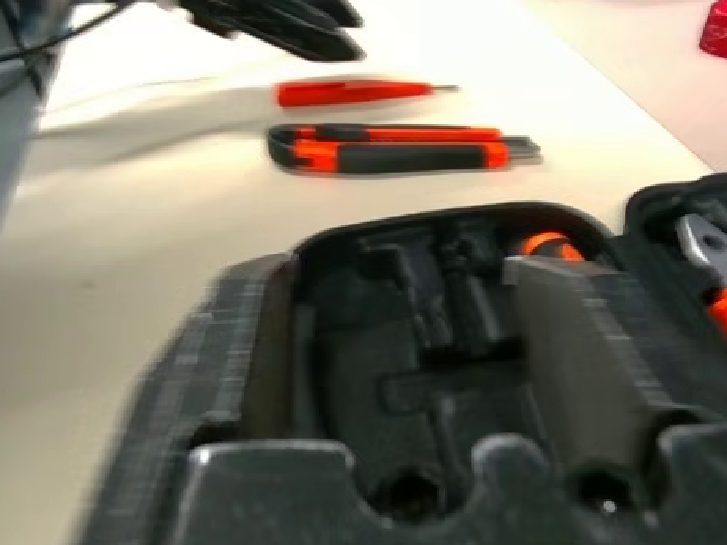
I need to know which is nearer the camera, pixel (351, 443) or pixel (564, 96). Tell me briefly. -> Pixel (351, 443) is the nearer one.
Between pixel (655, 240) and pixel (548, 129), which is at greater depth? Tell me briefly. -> It would be pixel (548, 129).
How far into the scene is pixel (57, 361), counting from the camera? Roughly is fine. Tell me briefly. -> The camera is 25 cm from pixel (57, 361).
